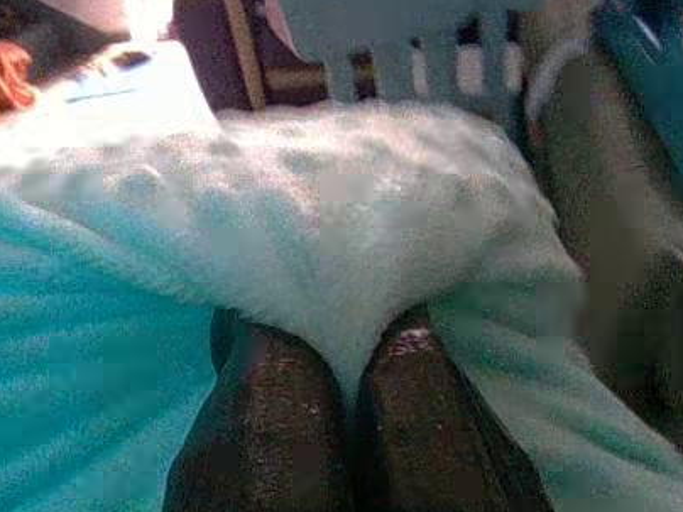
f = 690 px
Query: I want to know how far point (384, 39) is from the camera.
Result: 1.235 metres
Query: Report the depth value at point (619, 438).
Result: 0.109 metres
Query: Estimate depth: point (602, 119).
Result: 0.957 metres
